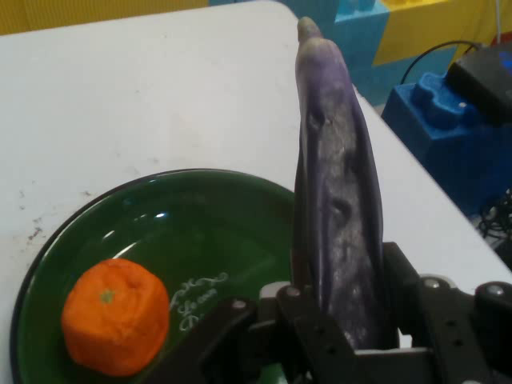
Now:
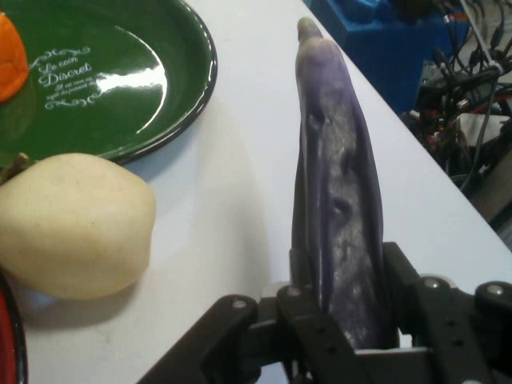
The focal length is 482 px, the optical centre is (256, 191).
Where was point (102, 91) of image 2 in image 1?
hidden
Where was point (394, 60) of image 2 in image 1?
[477, 160]
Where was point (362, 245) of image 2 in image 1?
moved
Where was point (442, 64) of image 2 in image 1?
out of view
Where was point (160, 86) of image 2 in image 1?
hidden
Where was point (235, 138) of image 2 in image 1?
out of view
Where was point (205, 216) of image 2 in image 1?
out of view
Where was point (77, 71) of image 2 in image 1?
hidden
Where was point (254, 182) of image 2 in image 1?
out of view
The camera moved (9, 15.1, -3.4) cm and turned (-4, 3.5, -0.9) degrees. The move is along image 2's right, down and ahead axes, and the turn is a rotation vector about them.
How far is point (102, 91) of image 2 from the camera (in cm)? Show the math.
Match in image 1: hidden, so can't triangulate
Depth ≈ 37.0 cm
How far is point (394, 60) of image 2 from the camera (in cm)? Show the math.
Match in image 1: (477, 160)
Lens distortion: small
With the camera's turn undone = (477, 160) rotated by (4, -3.5, 0.9) degrees = (444, 130)
Disparity in y = 130 - 60 = 70 px
Pixels from centre = 130 - 191 = -61 px
Depth = (focal length * move down - pixels from centre * move ahead) / disparity = (482 * 15.1 - (-61) * (-3.4)) / 70 = (7278.2 - 207.4) / 70 = 7070.8 / 70 = 101.0 cm
